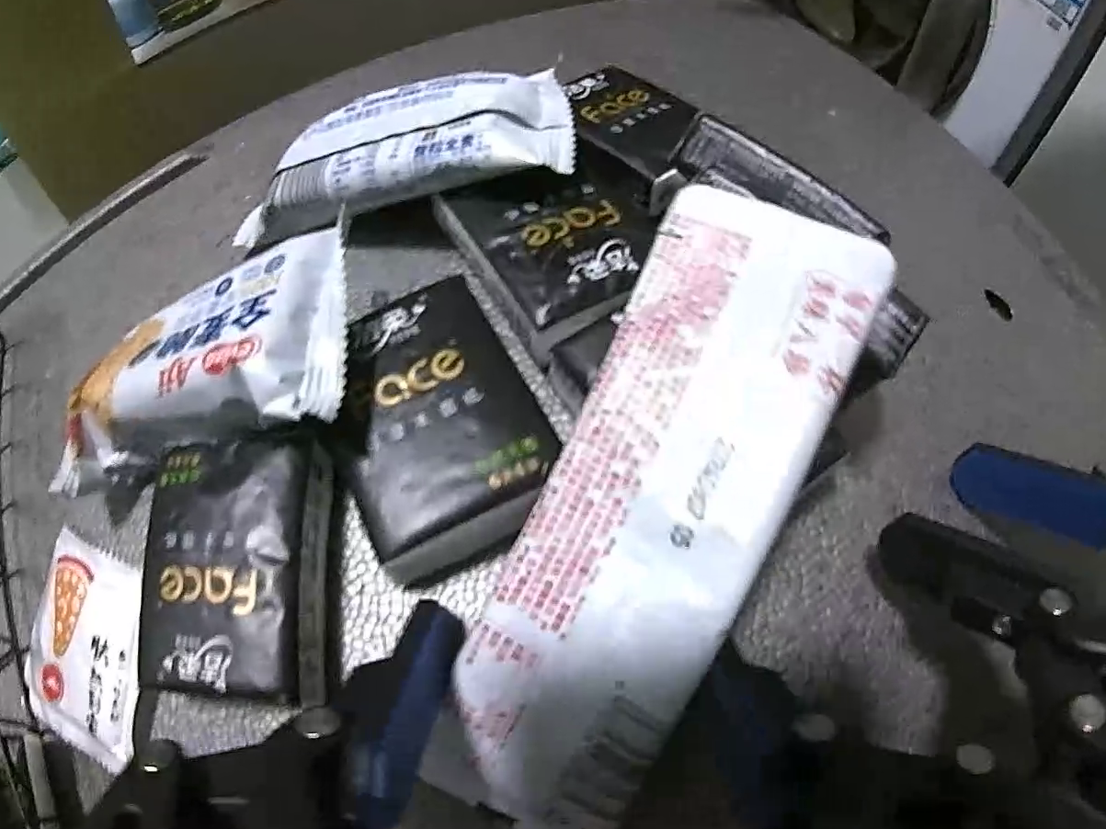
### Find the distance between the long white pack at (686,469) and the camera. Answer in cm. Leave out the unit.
10.1

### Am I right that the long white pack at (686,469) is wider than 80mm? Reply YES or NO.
NO

